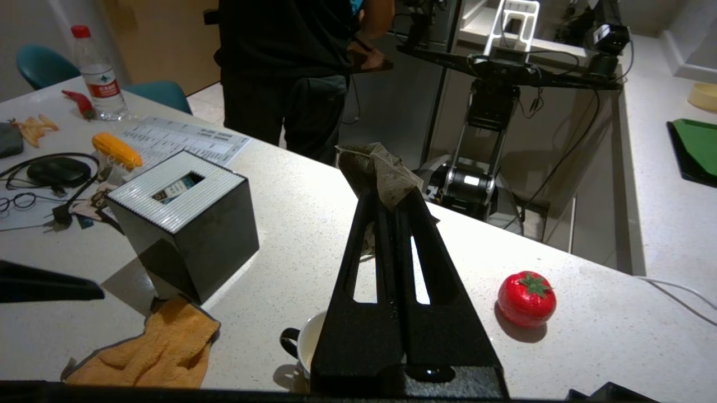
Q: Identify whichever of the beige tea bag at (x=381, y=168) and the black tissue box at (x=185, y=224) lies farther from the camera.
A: black tissue box
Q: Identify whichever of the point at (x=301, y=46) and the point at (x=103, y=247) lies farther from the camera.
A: point at (x=301, y=46)
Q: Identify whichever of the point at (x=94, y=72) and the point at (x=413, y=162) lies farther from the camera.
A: point at (x=413, y=162)
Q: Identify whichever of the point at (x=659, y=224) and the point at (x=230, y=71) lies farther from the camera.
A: point at (x=230, y=71)
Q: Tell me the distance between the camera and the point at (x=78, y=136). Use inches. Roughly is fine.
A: 33
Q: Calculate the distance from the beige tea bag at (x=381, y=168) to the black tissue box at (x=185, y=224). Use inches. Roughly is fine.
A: 16
